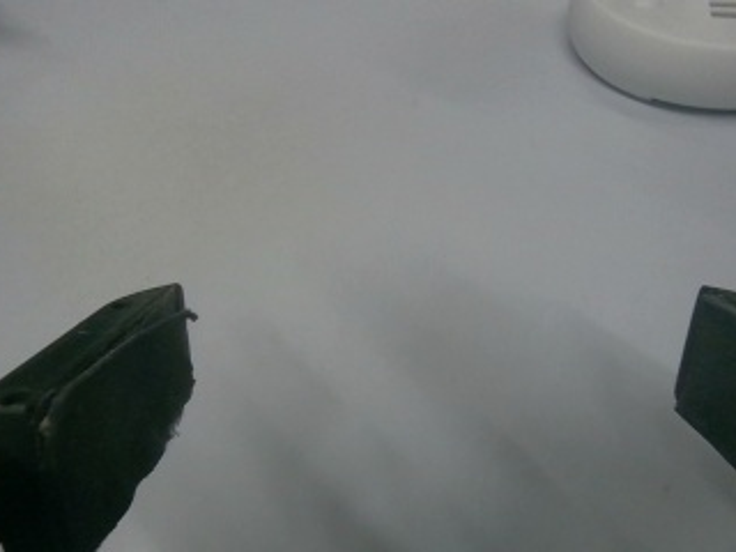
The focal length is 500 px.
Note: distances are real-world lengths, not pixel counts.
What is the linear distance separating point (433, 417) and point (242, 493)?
0.053 metres

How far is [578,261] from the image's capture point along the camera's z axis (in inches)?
6.37

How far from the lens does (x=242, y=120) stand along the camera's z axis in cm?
22.9

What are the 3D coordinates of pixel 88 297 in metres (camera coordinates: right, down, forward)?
(-0.095, 0.007, 0.172)

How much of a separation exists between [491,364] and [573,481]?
0.036 metres

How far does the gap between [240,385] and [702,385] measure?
4.49 inches

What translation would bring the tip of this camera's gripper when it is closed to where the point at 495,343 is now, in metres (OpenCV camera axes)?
(0.026, 0.013, 0.034)

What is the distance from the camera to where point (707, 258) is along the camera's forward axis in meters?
0.157

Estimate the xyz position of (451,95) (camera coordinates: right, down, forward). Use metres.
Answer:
(0.038, -0.082, 0.227)

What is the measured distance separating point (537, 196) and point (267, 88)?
0.463 ft

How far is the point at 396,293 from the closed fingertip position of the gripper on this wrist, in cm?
4.9

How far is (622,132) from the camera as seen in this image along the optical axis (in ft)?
0.656

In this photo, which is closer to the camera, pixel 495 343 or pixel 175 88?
pixel 495 343

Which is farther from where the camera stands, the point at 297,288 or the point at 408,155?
the point at 408,155

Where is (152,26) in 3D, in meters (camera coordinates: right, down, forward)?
(-0.127, -0.148, 0.297)

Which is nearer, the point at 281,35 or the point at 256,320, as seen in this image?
the point at 256,320

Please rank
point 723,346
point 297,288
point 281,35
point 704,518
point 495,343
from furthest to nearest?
1. point 281,35
2. point 297,288
3. point 495,343
4. point 704,518
5. point 723,346

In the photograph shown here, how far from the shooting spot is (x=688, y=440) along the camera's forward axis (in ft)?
0.405

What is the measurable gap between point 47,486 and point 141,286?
0.124 m

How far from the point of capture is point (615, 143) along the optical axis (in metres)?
0.196

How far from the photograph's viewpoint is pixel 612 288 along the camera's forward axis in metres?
0.154

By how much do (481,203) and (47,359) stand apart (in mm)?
148

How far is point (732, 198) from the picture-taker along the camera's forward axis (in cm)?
17.2

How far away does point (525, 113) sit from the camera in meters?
0.213

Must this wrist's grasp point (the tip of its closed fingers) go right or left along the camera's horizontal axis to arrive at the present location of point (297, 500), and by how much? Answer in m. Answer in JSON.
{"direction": "left", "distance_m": 0.029}

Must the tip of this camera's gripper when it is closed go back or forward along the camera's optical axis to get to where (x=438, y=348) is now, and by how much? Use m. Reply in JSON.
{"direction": "forward", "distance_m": 0.035}

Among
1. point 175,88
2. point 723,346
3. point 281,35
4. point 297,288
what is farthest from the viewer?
point 281,35
